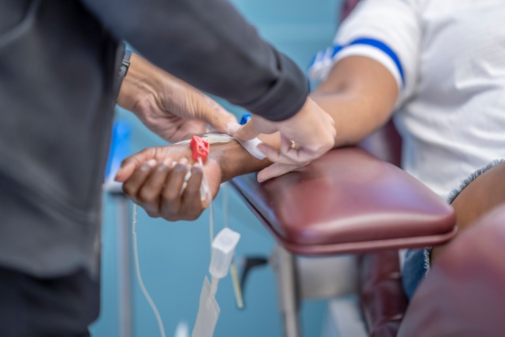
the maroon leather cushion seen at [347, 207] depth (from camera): 98.9 centimeters
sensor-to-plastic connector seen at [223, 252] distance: 109.9 centimeters
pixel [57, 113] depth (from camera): 89.6 centimeters
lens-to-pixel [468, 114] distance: 141.0 centimeters
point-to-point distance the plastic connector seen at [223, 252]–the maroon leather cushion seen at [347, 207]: 20.1 centimeters
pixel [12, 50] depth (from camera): 85.9 centimeters
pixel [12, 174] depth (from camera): 87.1 centimeters
